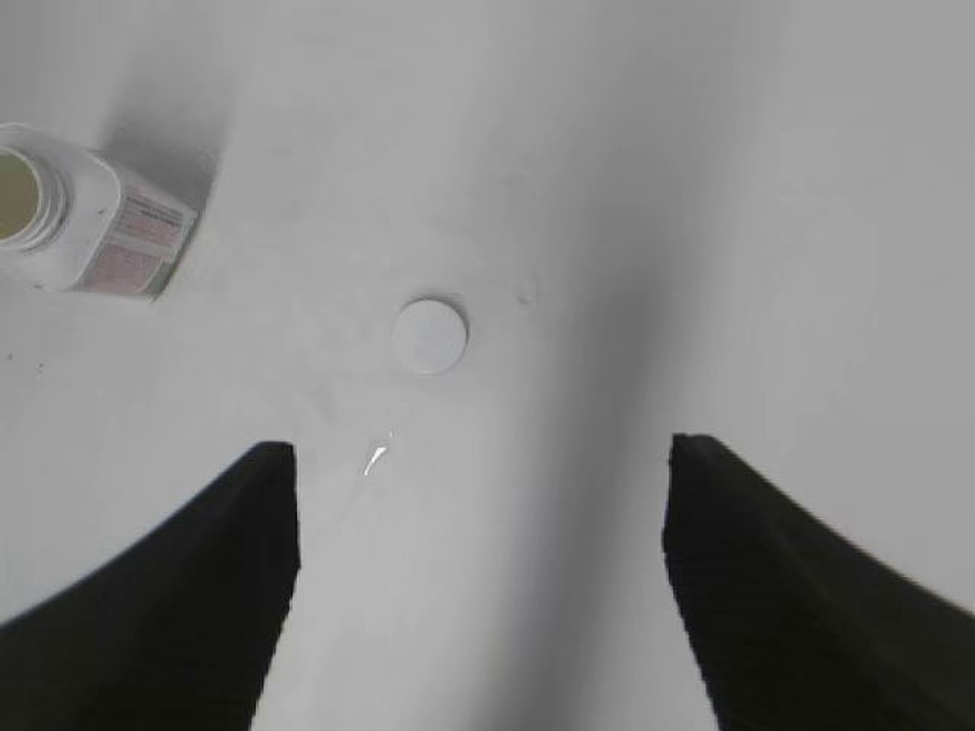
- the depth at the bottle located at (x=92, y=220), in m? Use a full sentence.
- From the lens, the bottle located at (x=92, y=220) is about 0.294 m away.
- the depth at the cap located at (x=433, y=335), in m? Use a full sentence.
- From the lens, the cap located at (x=433, y=335) is about 0.390 m away.
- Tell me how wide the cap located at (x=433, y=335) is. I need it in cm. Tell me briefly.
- The cap located at (x=433, y=335) is approximately 4.1 cm in width.
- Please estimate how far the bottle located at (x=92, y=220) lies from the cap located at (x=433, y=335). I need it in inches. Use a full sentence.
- The estimated distance from the cap located at (x=433, y=335) to the bottle located at (x=92, y=220) is 6.5 in.
